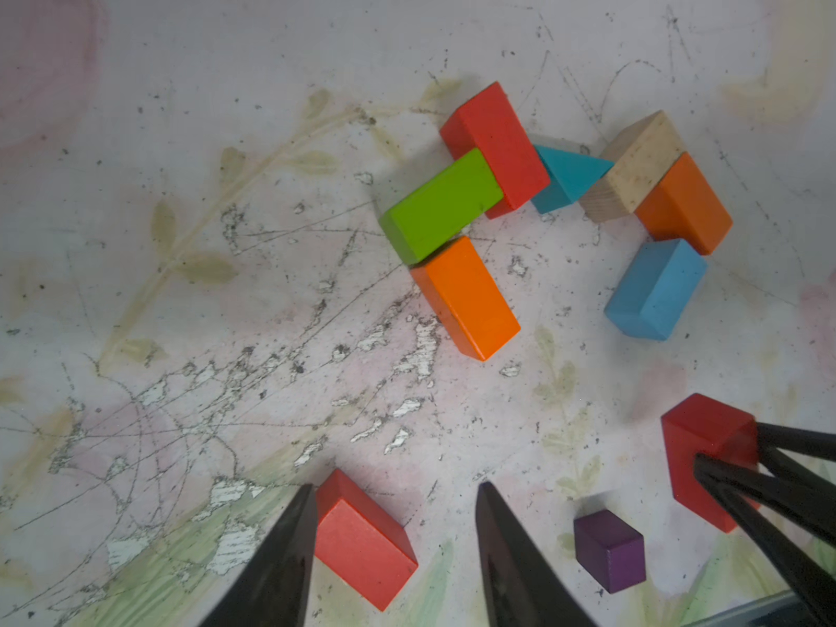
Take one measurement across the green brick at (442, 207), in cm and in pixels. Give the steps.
Real size ≈ 2.9 cm
Edges: (425, 183), (459, 230)
Size in the image = sqrt((459 - 425)^2 + (230 - 183)^2) = 58 px
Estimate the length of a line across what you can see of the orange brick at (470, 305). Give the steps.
Real size ≈ 6.0 cm
Edges: (438, 253), (497, 349)
Size in the image = sqrt((497 - 438)^2 + (349 - 253)^2) = 113 px
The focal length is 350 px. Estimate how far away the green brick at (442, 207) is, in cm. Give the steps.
Depth = focal length * real size / size in the image = 350 * 2.9 / 58 = 17.5 cm
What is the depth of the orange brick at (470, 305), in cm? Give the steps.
Depth = focal length * real size / size in the image = 350 * 6.0 / 113 = 18.6 cm
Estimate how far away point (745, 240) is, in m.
0.278
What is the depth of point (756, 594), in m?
0.293
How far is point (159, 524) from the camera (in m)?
0.184
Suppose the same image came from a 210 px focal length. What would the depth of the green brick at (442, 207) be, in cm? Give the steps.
Depth = focal length * real size / size in the image = 210 * 2.9 / 58 = 10.5 cm
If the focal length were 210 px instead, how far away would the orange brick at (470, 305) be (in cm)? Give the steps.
Depth = focal length * real size / size in the image = 210 * 6.0 / 113 = 11.2 cm
